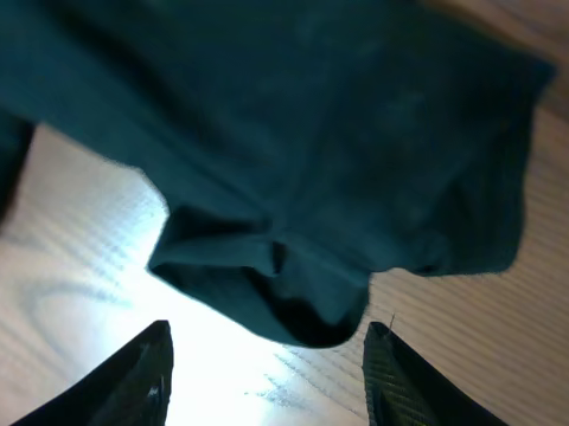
### Fingertips to the cloth @ (318,118), what's the distance?
[1] 0.409 m
[2] 0.072 m
[3] 0.229 m
[4] 0.128 m
[4] 0.128 m

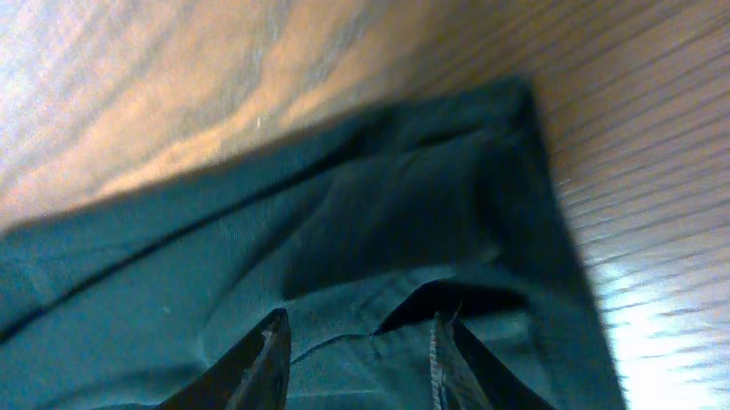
### Fingertips to the dark fabric @ (399,204), what's the distance?
[1] 0.029 m
[2] 0.019 m
[3] 0.043 m
[3] 0.043 m

